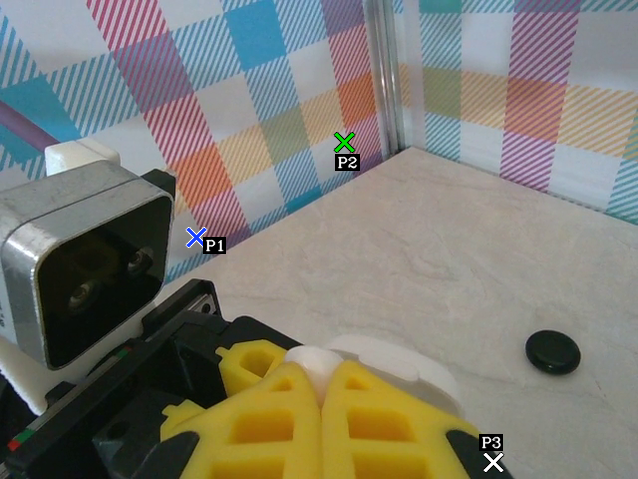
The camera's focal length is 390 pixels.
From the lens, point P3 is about 5 centimeters away.
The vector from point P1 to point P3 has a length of 70 centimeters.
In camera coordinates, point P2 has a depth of 82 centimeters.
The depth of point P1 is 71 centimeters.
